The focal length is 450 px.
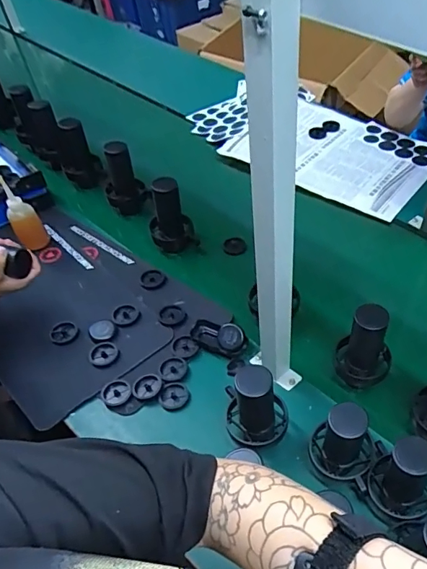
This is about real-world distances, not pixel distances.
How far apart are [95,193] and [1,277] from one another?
466 millimetres

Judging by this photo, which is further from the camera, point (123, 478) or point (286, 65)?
point (286, 65)

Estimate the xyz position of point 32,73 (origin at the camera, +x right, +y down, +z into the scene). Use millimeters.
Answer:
(-771, -892, 2305)

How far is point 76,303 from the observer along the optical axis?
3.323ft

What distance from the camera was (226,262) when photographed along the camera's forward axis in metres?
1.087

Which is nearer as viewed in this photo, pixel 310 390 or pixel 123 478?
pixel 123 478

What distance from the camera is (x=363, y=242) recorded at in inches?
45.29

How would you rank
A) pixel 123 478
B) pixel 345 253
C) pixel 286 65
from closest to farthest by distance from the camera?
pixel 123 478 < pixel 286 65 < pixel 345 253

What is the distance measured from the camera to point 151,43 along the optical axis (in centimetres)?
223.2

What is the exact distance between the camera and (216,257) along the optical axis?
1.099m

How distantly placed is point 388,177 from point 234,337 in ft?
2.254

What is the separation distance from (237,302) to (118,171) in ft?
1.425

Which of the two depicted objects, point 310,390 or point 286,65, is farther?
point 310,390

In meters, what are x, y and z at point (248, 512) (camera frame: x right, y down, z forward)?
(0.023, 0.149, 0.271)

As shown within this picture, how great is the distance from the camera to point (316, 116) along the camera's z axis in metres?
1.480

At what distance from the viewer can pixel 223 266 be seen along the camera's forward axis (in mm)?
1085

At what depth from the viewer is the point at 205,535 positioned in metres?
0.292

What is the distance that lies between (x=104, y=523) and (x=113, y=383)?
0.596 metres

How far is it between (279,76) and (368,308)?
364 millimetres

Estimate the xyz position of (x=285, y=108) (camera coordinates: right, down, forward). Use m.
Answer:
(0.079, -0.175, 0.495)

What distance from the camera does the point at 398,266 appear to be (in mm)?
1115

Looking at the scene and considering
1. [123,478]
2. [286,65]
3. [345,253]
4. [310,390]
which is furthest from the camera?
[345,253]

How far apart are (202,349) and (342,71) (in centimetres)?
135.3
